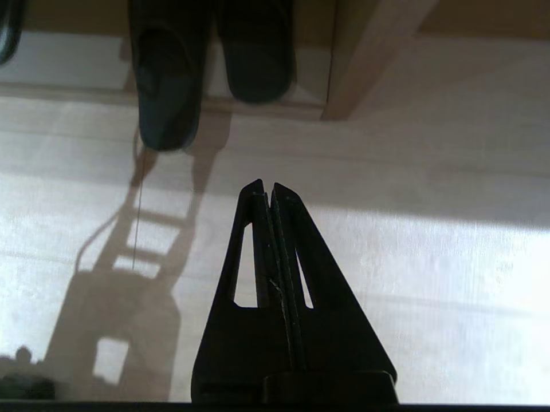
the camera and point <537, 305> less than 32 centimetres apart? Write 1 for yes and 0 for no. 0
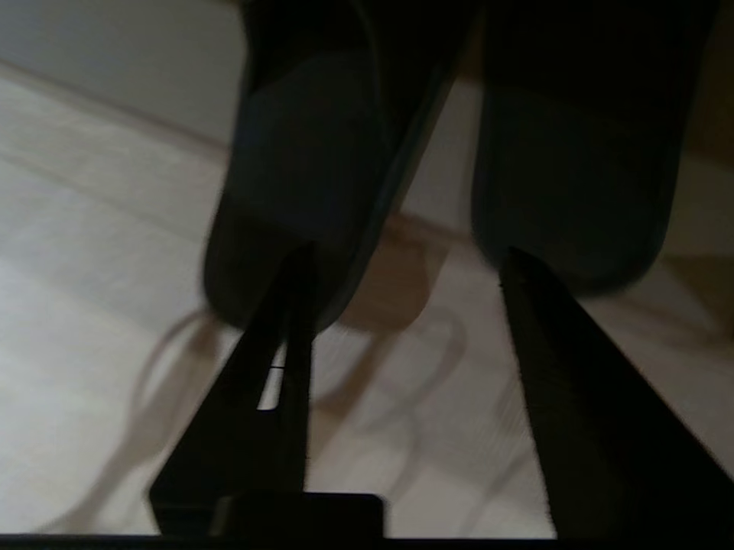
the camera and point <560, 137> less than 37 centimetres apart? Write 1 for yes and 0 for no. 1
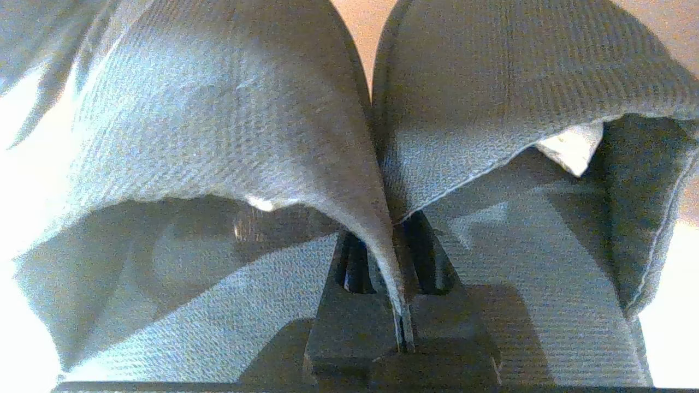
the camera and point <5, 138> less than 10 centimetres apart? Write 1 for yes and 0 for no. 0
